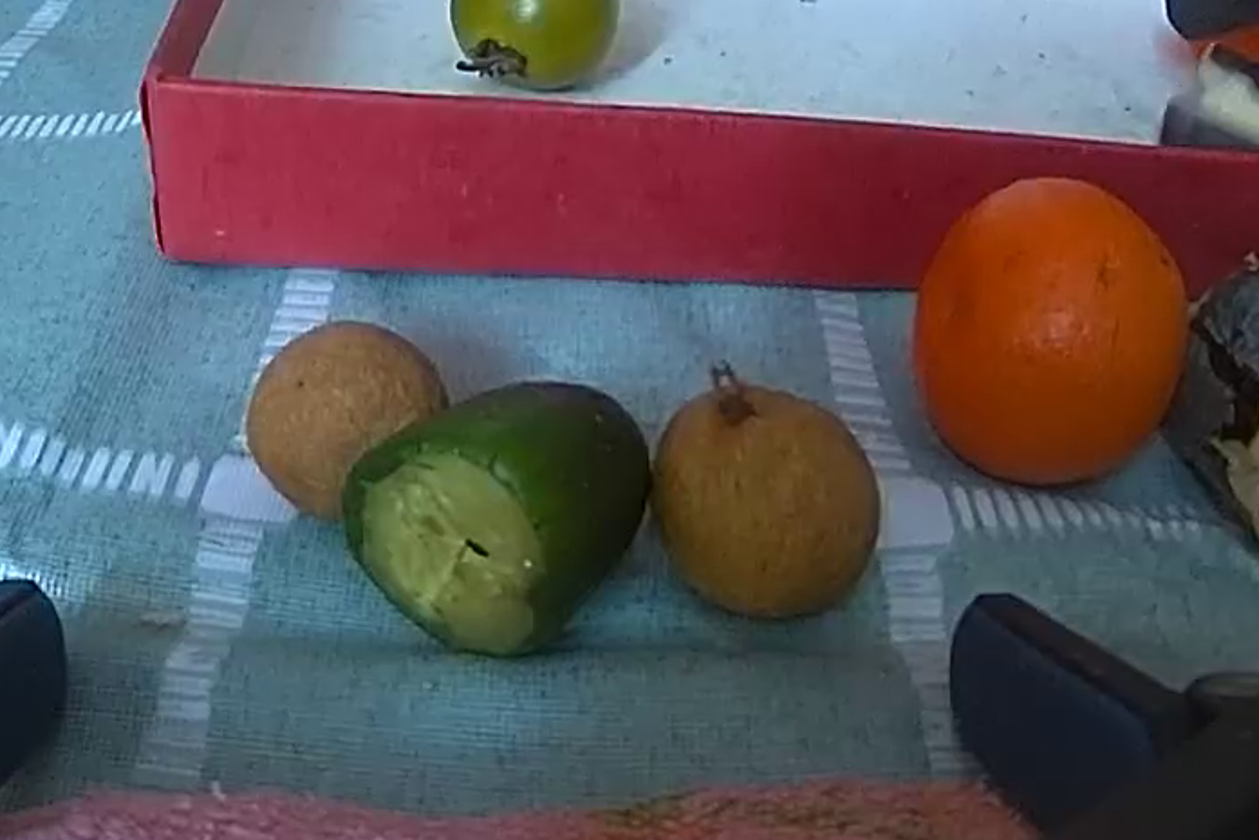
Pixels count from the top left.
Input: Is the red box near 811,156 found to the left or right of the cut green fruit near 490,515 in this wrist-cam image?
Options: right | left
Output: right
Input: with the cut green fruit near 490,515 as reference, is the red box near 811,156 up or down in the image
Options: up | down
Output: up
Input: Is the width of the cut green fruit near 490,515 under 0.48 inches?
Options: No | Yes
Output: No
